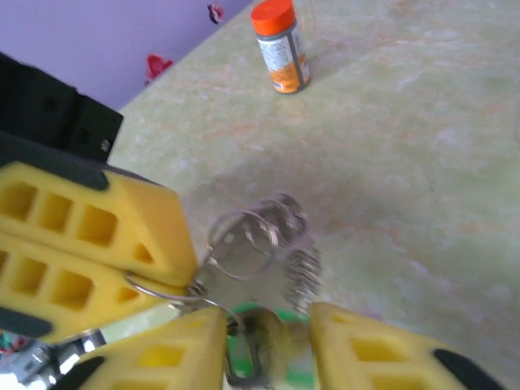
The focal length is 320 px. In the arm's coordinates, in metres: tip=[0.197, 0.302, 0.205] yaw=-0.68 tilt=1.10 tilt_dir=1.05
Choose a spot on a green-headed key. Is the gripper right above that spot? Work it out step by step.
Green-headed key: at (244, 345)
Where the gripper would land: (272, 322)
Offset right in the image ≈ -0.009 m
Offset up in the image ≈ -0.006 m
Image right, in the arm's axes = (cos(yaw), sin(yaw)) = (cos(-0.68), sin(-0.68)) = (0.778, -0.629)
Image up, in the arm's axes = (-sin(yaw), cos(yaw)) = (0.629, 0.778)
Move = offset right · image right + offset up · image up = -0.009 · (0.778, -0.629) + (-0.006) · (0.629, 0.778) = (-0.011, 0.001) m
New position = tip + move = (0.197, 0.302) + (-0.011, 0.001) = (0.186, 0.303) m
Distance to move = √((-0.011)² + 0.001²) = 0.011 m
Lined up (within 0.02 m)? 0.011 < 0.02, so yes
